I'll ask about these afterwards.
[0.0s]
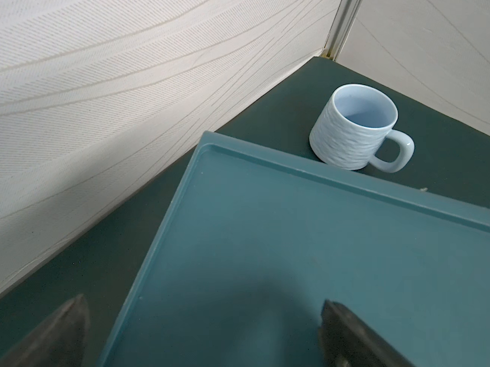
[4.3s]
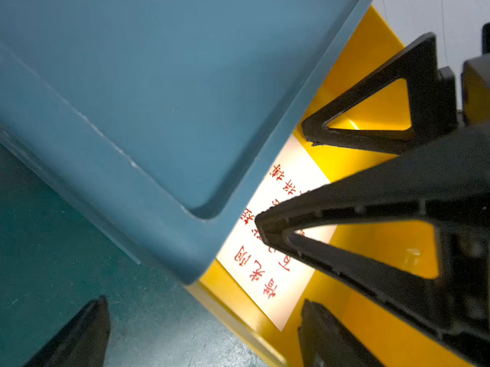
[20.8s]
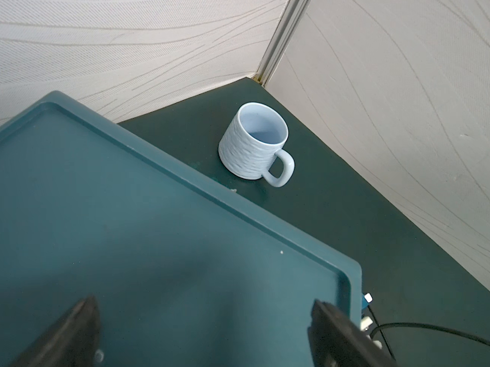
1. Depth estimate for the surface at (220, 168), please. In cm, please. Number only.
43.0
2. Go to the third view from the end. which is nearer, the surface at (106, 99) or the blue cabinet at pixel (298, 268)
blue cabinet at pixel (298, 268)
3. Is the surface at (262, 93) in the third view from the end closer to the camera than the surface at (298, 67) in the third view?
yes
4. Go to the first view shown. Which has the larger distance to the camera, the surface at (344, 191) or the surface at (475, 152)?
surface at (475, 152)
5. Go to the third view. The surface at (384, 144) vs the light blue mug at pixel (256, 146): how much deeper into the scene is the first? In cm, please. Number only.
18.6
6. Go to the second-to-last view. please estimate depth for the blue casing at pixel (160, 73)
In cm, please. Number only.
7.8
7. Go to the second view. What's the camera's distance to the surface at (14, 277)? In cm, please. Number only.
20.4
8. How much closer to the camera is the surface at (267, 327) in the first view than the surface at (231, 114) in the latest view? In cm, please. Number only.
40.8
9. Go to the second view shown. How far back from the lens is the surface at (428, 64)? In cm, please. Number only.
13.7
